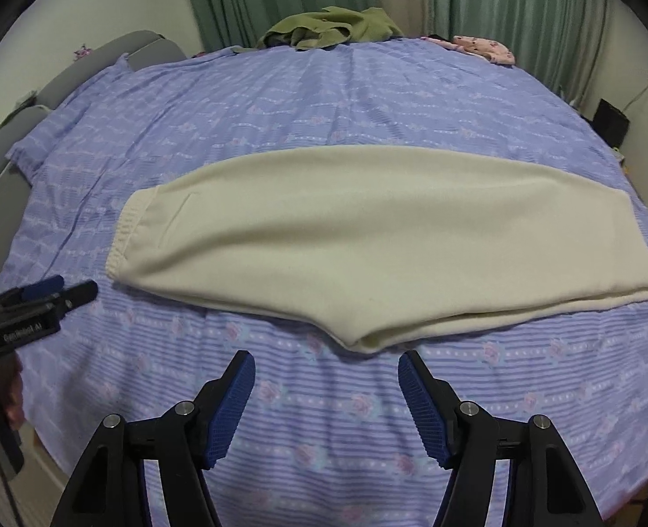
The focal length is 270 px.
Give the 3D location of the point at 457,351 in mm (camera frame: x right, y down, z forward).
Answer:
(120, 78, 214)

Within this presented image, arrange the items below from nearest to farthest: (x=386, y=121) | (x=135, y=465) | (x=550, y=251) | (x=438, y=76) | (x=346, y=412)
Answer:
(x=135, y=465)
(x=346, y=412)
(x=550, y=251)
(x=386, y=121)
(x=438, y=76)

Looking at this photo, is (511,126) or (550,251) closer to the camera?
(550,251)

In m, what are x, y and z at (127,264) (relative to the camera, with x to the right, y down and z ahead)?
(-0.249, -0.003, 0.278)

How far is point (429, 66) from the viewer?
24.20 inches

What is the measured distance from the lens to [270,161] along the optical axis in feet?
1.11

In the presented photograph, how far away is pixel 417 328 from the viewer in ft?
0.71

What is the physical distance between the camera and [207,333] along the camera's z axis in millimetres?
258

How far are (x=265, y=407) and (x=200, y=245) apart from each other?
177 mm

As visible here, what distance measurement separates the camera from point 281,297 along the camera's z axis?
25.0cm

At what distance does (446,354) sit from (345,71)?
0.67 metres

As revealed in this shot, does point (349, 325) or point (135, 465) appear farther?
point (349, 325)

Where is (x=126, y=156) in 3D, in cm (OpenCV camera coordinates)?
(-47.2, -26.5, 48.5)

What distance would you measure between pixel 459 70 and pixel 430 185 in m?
0.68

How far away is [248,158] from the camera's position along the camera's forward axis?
1.133 ft

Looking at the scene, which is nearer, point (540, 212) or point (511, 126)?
point (540, 212)

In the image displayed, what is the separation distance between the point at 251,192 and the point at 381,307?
0.21 m

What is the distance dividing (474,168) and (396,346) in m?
0.27

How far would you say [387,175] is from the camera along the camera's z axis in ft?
1.03

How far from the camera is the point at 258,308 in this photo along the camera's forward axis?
9.83 inches

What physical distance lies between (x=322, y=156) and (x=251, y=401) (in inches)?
11.59

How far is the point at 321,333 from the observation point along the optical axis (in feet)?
0.80

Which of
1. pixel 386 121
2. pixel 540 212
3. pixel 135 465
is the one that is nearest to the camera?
pixel 135 465
